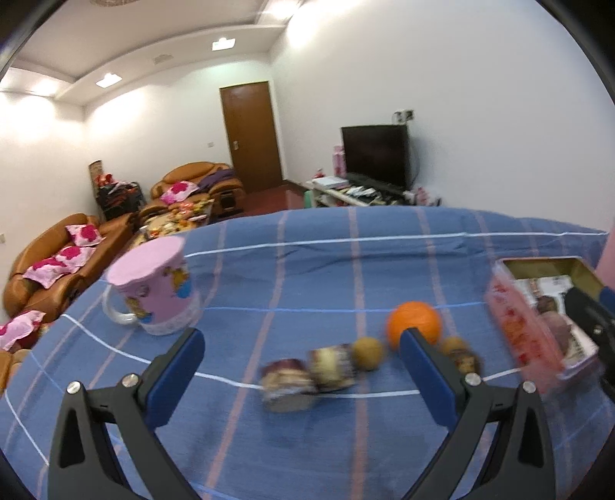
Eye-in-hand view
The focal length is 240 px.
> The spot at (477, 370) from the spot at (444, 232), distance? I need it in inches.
7.1 in
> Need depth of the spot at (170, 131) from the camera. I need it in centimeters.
310.3 cm
